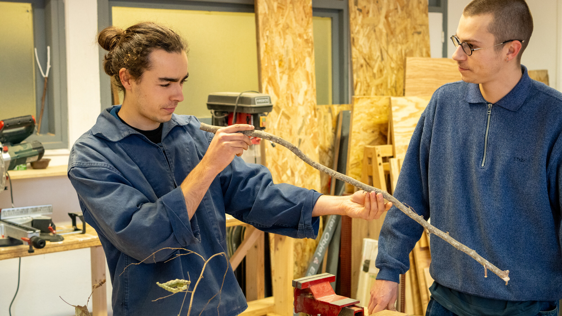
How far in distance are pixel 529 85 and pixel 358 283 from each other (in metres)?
2.38

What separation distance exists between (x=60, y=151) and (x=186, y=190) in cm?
221

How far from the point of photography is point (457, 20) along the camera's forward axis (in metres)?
4.52

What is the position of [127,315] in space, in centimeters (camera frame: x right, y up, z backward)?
(-44, -45, -138)

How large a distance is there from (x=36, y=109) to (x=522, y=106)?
2962 mm

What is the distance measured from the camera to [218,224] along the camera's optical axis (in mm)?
1508

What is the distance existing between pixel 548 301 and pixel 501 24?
2.70 ft

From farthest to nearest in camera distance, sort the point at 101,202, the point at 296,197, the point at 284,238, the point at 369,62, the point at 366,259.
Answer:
the point at 369,62, the point at 366,259, the point at 284,238, the point at 296,197, the point at 101,202

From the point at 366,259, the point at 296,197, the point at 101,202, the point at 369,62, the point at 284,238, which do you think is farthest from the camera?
the point at 369,62

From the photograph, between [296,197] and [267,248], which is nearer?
[296,197]

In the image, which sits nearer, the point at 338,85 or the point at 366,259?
the point at 366,259

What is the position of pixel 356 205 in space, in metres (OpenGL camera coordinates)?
(0.24, -0.15, -1.51)

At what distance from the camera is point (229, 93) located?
3.00 m

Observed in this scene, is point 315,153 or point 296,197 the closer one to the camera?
point 296,197

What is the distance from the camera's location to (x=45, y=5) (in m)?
3.13

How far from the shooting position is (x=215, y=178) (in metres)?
1.47

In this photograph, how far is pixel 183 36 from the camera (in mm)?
3498

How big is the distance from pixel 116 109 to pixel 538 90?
50.1 inches

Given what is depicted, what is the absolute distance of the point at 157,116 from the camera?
1403 millimetres

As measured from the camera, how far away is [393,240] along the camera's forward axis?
1.57 metres

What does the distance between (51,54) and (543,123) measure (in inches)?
114

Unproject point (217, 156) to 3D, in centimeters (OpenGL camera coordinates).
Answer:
(-17, 0, -131)

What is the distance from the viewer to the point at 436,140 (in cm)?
153
